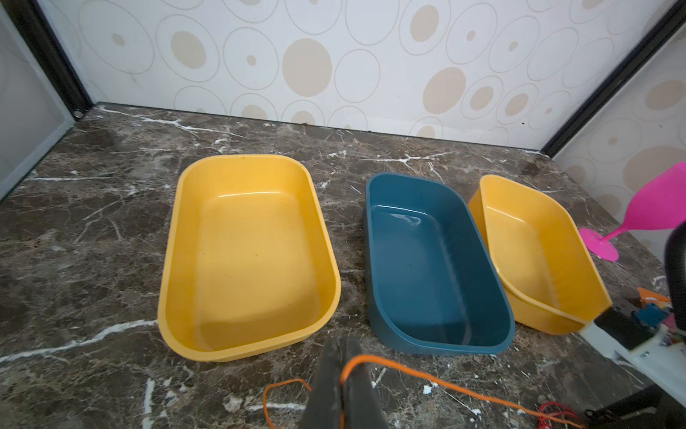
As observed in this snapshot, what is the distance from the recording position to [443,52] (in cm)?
52.2

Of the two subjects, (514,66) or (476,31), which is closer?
(476,31)

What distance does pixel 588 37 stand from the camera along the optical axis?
53.6cm

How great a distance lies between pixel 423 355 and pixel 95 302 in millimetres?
354

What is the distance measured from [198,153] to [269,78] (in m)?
0.213

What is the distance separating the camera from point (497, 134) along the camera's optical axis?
69.6 cm

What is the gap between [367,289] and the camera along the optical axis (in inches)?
11.67

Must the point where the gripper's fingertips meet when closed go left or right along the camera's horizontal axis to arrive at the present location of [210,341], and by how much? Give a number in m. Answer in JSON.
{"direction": "left", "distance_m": 0.132}

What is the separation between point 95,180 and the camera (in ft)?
1.129

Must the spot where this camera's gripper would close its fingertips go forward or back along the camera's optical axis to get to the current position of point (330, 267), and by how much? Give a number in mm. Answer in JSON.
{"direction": "forward", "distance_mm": 171}

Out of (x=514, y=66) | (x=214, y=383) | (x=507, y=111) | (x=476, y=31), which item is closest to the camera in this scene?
(x=214, y=383)

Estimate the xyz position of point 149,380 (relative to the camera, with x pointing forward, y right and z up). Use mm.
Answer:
(223, -178, -145)

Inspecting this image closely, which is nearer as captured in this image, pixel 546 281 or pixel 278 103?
pixel 546 281

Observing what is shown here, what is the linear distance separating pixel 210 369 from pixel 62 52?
56.3 centimetres

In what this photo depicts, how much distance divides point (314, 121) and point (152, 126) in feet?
1.058

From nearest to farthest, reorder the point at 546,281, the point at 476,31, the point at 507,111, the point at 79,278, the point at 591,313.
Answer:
the point at 79,278 → the point at 591,313 → the point at 546,281 → the point at 476,31 → the point at 507,111

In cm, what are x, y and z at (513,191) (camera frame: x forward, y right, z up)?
(44.9, 32.4, 3.9)

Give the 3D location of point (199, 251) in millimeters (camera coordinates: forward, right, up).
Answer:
(301, -176, -44)

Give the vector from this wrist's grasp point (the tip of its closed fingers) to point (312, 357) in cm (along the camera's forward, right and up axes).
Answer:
(16.7, -3.0, -9.5)

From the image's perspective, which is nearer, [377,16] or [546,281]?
[546,281]

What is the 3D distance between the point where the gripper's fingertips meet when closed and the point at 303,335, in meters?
0.131

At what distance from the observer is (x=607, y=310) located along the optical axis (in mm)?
239

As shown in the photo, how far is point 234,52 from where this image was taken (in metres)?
0.464

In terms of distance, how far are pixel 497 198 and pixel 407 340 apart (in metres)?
0.364

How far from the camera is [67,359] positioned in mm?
221

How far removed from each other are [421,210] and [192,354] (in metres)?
0.365

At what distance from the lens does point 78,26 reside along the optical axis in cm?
40.3
